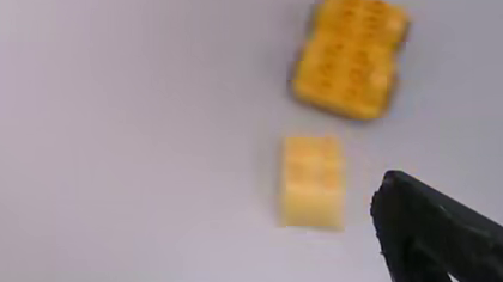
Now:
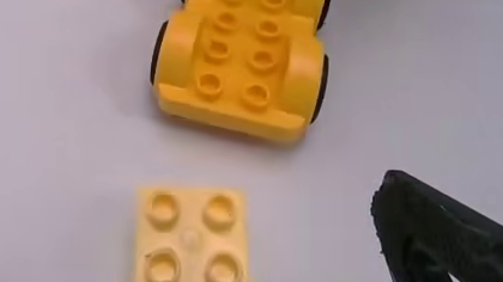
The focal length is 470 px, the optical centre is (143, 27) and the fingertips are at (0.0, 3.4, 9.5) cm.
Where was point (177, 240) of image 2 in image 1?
[305, 160]
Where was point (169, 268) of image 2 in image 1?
[300, 171]
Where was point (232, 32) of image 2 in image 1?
[340, 56]
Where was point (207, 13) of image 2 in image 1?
[327, 43]
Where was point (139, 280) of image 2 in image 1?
[285, 175]
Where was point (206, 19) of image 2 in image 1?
[326, 47]
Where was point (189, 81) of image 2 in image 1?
[313, 83]
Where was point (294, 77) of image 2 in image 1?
[373, 85]
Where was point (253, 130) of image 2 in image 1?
[348, 113]
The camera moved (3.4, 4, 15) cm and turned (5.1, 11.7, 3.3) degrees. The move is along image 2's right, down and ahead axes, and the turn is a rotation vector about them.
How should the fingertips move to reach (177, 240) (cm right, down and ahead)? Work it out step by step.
Match in image 1: (305, 160)
Lens distortion: small
With the camera's turn undone = (305, 160) rotated by (-5.1, -11.7, -3.3) degrees = (215, 192)
Parallax in y = 192 - 240 = -48 px
Pixels from centre = 192 - 27 = 165 px
Depth = (focal length · move down - pixels from centre · move ahead) / parallax = (470 · 4 - 165 · 15) / (-48) = (1880 - 2475) / (-48) = -595 / (-48) = 12.4 cm
Right of the camera = (x - centre x) · depth / focal length = (177 - 143) · 12.4 / 470 = 0.9 cm
Down from the camera = (y - centre y) · depth / focal length = (240 - 27) · 12.4 / 470 = 5.6 cm
From the fingertips = (right, down, depth) - fingertips = (0.9, 5.6, 12.4) - (0.0, 3.4, 9.5) = (0.9, 2.2, 2.9) cm
Between the fingers? no
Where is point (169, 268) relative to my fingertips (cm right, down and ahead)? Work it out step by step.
Match in image 1: (300, 171)
Lens distortion: small
With the camera's turn undone = (300, 171) rotated by (-5.1, -11.7, -3.3) degrees = (211, 204)
Parallax in y = 204 - 268 = -64 px
Pixels from centre = 204 - 27 = 177 px
Depth = (focal length · move down - pixels from centre · move ahead) / parallax = (470 · 4 - 177 · 15) / (-64) = (1880 - 2655) / (-64) = -775 / (-64) = 12.1 cm
Right of the camera = (x - centre x) · depth / focal length = (169 - 143) · 12.1 / 470 = 0.7 cm
Down from the camera = (y - centre y) · depth / focal length = (268 - 27) · 12.1 / 470 = 6.2 cm
From the fingertips = (right, down, depth) - fingertips = (0.7, 6.2, 12.1) - (0.0, 3.4, 9.5) = (0.7, 2.8, 2.6) cm
Between the fingers? no
